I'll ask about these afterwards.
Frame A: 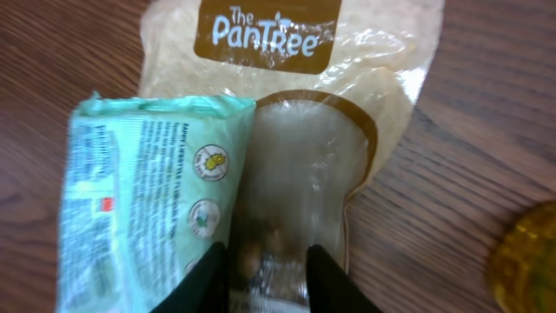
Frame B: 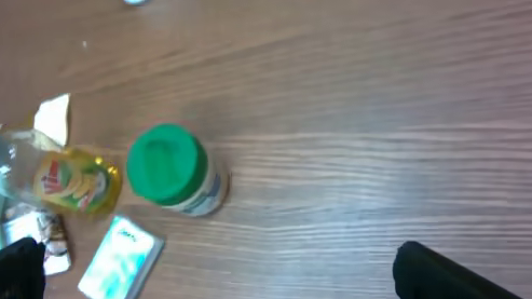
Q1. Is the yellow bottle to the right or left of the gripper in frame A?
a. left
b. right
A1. b. right

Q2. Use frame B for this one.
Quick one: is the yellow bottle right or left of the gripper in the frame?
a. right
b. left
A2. b. left

